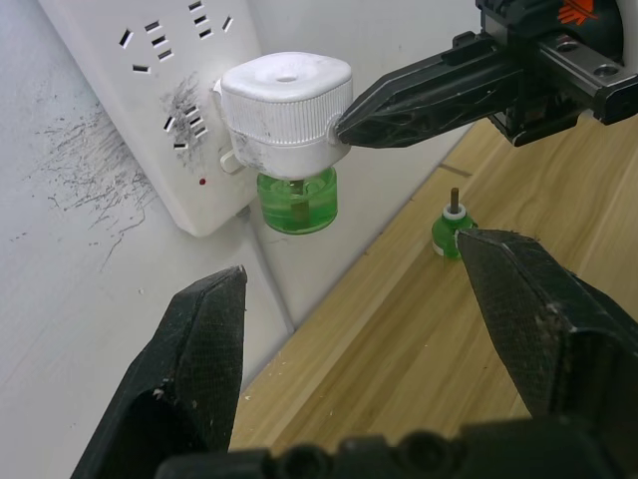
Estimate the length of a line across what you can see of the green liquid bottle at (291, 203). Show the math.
Physical span ≈ 4.3 cm
Edge pixels: (262, 206), (337, 199)
Span in pixels = √((337 − 262)² + (206 − 199)²) = 75 px
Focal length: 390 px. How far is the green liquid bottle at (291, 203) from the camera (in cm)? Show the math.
Depth = focal length × physical span ÷ span in pixels = 390 × 4.3 ÷ 75 = 22.4 cm
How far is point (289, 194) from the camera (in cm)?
20.6
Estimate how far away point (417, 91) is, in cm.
15.4
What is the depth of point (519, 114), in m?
0.157
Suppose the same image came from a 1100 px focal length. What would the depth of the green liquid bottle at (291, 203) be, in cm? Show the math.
Depth = focal length × physical span ÷ span in pixels = 1100 × 4.3 ÷ 75 = 63.1 cm
